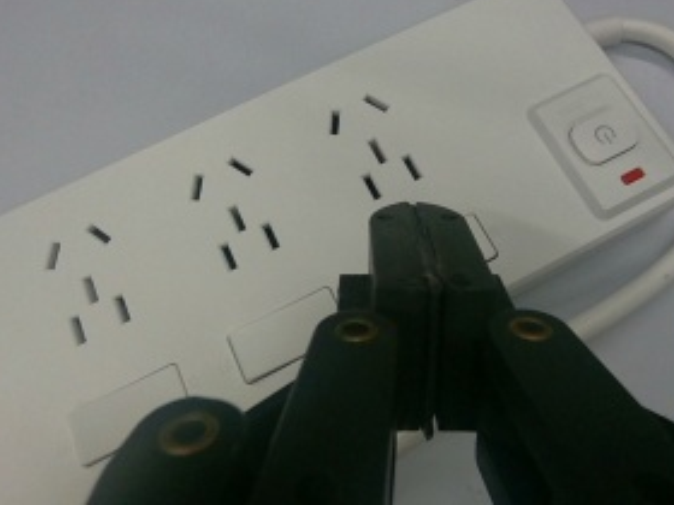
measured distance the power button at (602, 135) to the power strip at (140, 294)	134 mm
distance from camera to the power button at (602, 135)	145 mm
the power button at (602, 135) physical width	16 mm
